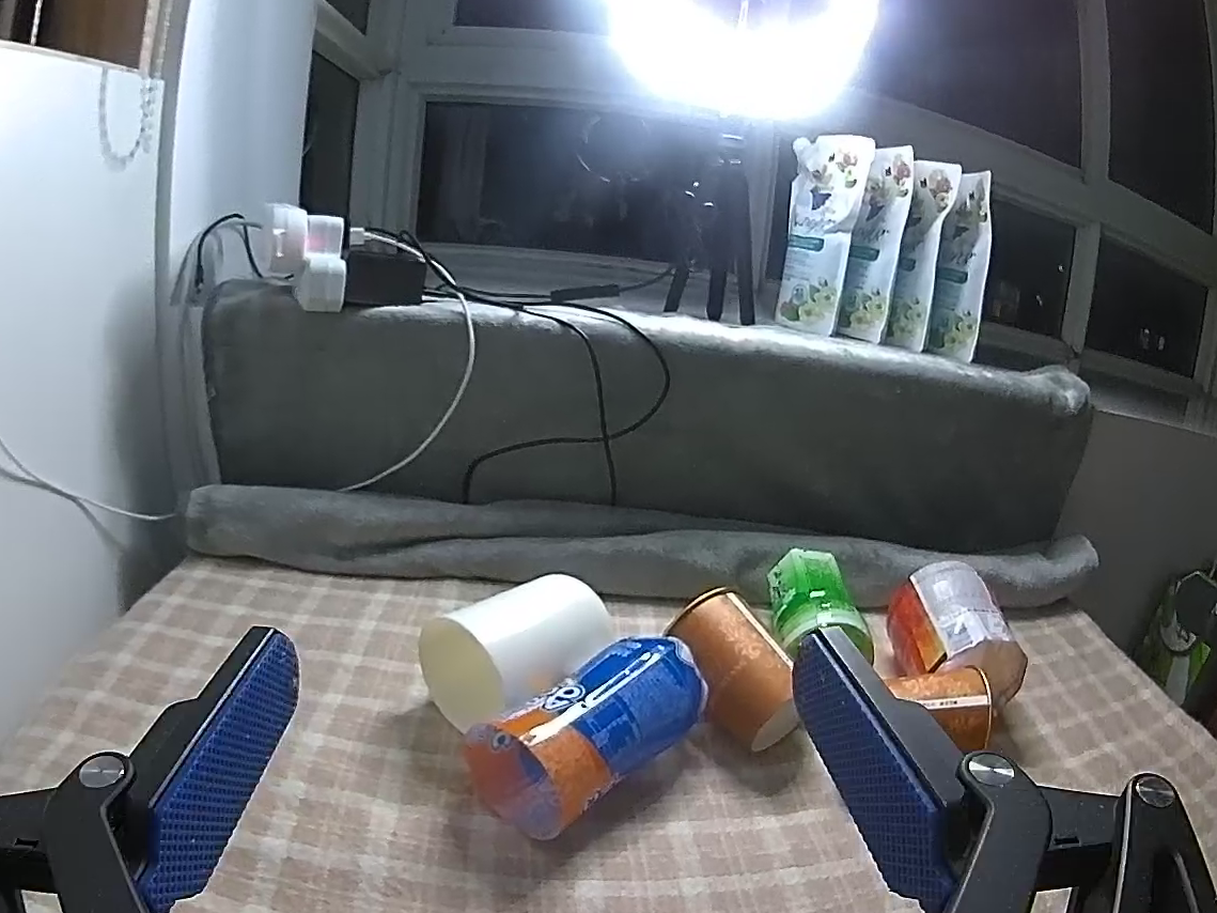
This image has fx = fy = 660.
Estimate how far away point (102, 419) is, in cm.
42.1
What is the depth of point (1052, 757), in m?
0.301
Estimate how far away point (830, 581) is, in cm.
41.4
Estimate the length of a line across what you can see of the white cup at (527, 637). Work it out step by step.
Physical size ≈ 10.9 cm
Opposite edges: (427, 688), (601, 601)
Size in the image = sqrt((601 - 427)^2 + (688 - 601)^2) = 195 px
